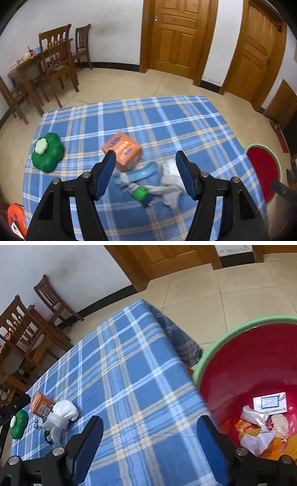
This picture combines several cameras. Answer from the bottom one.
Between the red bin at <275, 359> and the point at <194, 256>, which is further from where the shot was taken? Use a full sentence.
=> Of the point at <194, 256> and the red bin at <275, 359>, the one farther from the camera is the point at <194, 256>.
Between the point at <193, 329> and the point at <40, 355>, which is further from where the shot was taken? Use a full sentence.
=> Of the point at <40, 355> and the point at <193, 329>, the one farther from the camera is the point at <40, 355>.
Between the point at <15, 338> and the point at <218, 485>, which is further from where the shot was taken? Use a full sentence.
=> Of the point at <218, 485> and the point at <15, 338>, the one farther from the camera is the point at <15, 338>.
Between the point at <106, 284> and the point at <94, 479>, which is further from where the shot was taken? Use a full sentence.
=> Of the point at <94, 479> and the point at <106, 284>, the one farther from the camera is the point at <106, 284>.
